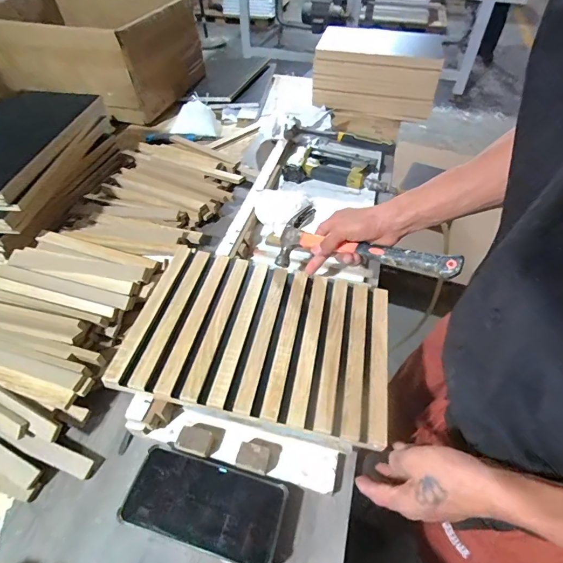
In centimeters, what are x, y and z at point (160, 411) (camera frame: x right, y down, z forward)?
(-14.5, 15.5, 44.2)

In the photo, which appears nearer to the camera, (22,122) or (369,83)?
(22,122)

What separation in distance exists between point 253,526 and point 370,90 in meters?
1.05

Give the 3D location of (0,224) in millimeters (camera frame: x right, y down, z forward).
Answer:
(-443, -92, 577)

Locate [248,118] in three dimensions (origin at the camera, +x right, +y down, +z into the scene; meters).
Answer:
(-0.096, -0.478, 1.036)

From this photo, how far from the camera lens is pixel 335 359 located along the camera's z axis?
478mm

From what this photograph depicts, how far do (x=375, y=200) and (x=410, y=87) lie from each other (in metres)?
0.45

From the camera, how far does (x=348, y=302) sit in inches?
21.32

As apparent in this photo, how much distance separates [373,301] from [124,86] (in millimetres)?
885

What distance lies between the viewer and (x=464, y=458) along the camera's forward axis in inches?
12.60

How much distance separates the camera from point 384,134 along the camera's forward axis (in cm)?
100.7

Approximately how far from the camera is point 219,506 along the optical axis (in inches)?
15.40

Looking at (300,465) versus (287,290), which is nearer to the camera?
(300,465)

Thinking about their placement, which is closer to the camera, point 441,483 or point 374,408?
point 441,483

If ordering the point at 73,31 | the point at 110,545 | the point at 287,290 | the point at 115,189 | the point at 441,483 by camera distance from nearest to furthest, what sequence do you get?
the point at 441,483 → the point at 110,545 → the point at 287,290 → the point at 115,189 → the point at 73,31

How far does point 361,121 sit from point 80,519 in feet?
3.43

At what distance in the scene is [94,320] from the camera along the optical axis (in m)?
0.51

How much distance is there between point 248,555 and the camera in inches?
14.40

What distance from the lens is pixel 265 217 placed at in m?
0.68

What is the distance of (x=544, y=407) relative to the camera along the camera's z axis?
268 mm

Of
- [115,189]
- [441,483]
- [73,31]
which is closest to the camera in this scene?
[441,483]

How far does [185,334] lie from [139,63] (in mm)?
820

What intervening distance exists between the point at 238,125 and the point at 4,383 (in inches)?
32.49
